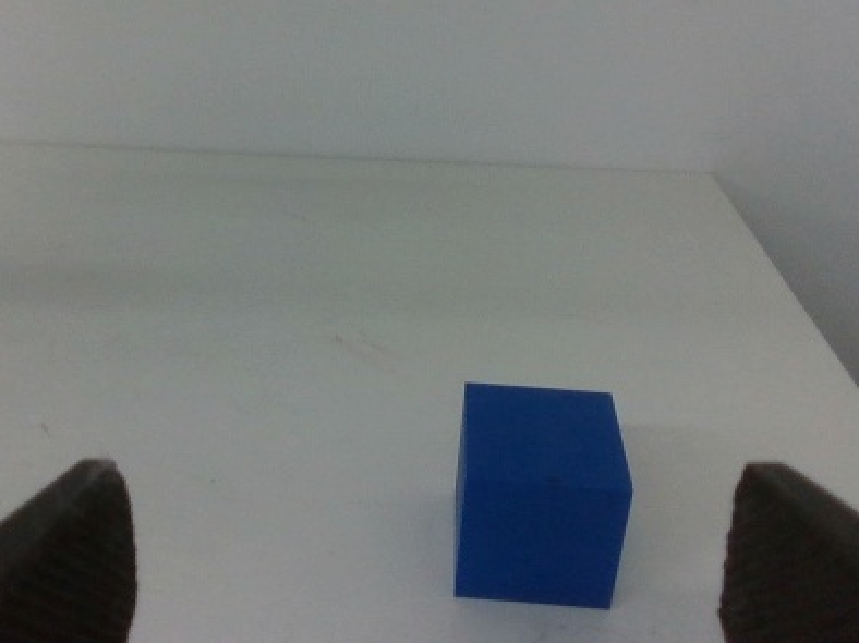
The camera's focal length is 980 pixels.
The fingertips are 15.6 cm off the table.
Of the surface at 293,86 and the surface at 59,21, the surface at 293,86 is lower.
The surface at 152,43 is 7.0 cm above the table.
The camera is 23.9 cm above the table.
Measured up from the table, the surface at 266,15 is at 9.0 cm.
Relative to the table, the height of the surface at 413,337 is 0.0 cm.
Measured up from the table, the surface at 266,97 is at 3.8 cm.
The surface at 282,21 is 8.7 cm above the table.
